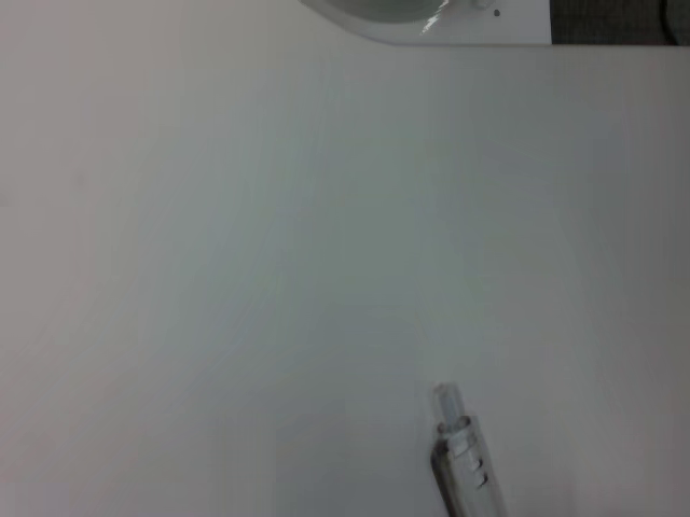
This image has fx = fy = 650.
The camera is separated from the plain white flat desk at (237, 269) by 19.3 cm.
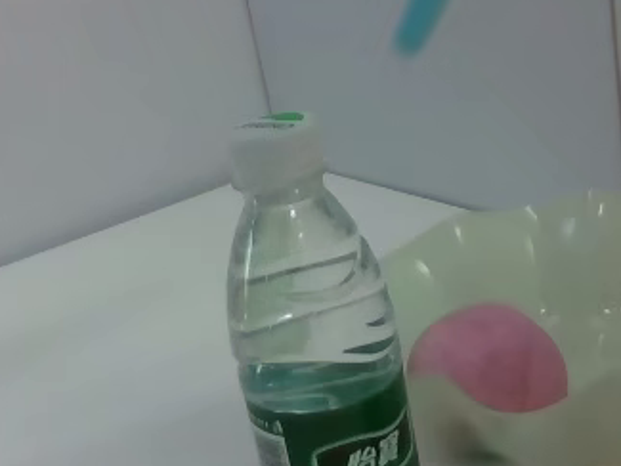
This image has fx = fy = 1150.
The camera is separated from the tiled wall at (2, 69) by 86.0 cm.
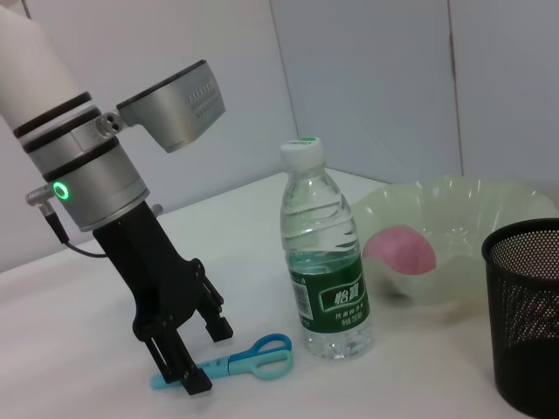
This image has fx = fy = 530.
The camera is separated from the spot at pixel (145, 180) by 86.6 cm.
